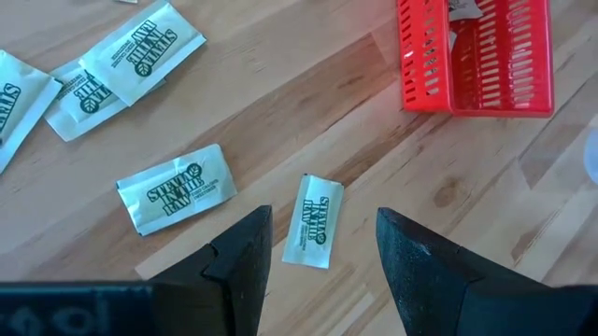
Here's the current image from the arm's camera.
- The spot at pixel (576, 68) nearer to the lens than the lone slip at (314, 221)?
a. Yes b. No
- b.
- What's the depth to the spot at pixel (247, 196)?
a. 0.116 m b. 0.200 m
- b.
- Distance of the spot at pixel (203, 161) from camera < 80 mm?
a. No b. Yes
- a.
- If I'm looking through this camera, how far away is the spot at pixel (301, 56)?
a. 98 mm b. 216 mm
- b.
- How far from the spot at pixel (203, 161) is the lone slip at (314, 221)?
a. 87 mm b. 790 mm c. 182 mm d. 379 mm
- a.
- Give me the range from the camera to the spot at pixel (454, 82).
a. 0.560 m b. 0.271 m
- b.
